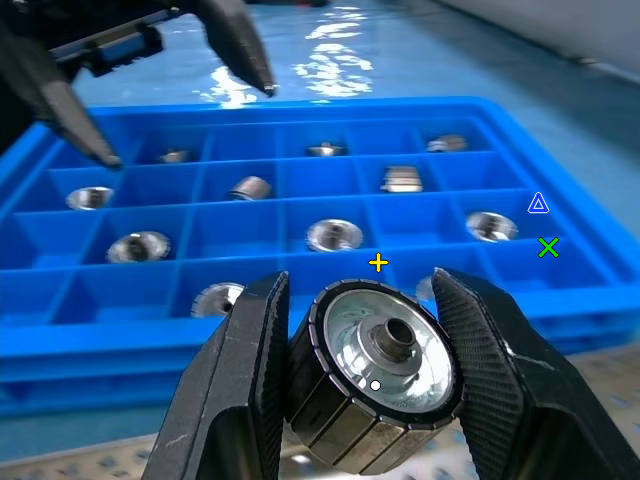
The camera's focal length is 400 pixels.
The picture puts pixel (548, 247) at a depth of 222 mm.
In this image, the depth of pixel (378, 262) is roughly 215 mm.
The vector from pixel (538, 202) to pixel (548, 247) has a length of 34 mm.
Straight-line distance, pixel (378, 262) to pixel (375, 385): 145 mm.
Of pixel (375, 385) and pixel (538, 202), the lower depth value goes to pixel (375, 385).
